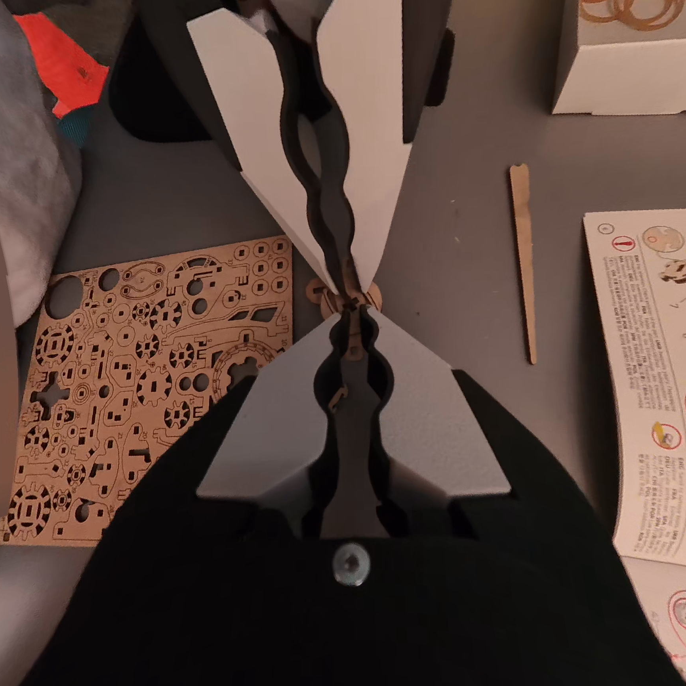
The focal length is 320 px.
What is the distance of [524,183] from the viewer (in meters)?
0.159

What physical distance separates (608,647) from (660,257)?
0.525ft

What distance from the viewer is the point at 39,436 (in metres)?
0.201

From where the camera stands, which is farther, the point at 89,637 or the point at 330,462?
the point at 330,462

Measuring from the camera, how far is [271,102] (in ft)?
0.345

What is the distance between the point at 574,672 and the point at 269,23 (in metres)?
0.172

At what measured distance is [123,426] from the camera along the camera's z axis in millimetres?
188

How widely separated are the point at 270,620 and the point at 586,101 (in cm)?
23.5

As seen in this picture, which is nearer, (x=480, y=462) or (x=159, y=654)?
(x=159, y=654)

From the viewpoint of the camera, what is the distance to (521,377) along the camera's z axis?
143 millimetres

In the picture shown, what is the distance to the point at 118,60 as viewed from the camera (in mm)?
243

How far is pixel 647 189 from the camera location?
5.73 inches

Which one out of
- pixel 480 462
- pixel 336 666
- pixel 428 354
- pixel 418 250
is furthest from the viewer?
pixel 418 250

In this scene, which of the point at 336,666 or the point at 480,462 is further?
the point at 480,462

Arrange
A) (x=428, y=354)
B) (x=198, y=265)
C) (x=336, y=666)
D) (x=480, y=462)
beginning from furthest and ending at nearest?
1. (x=198, y=265)
2. (x=428, y=354)
3. (x=480, y=462)
4. (x=336, y=666)

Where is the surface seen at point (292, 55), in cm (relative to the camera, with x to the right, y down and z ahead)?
(-1.6, -9.5, 10.6)

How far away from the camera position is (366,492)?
0.489ft

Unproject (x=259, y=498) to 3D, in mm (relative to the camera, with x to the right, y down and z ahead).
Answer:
(-16, 31, 65)

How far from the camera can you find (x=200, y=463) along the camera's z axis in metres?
0.072

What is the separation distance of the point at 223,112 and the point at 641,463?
0.630 ft

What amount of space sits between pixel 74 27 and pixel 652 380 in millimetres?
2530

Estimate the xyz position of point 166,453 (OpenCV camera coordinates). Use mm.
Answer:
(-40, 25, 74)

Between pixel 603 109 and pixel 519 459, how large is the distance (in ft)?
0.633
